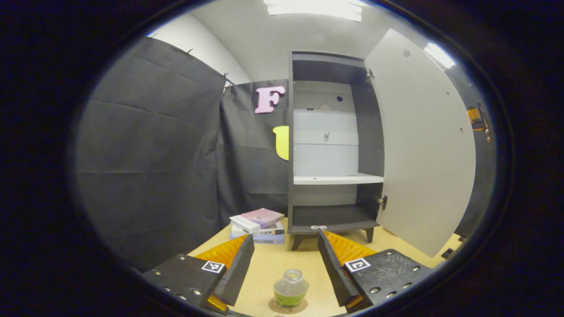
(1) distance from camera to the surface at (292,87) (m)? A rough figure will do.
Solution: I'd estimate 0.47 m.
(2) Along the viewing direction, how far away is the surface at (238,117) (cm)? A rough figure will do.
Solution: Looks like 119 cm.
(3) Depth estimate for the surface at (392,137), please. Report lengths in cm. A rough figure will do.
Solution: Its depth is about 39 cm.
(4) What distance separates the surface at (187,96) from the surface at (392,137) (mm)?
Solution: Somewhere around 1281 mm.
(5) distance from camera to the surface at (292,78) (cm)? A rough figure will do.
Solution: 47 cm.
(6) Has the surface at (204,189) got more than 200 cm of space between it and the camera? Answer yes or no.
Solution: No
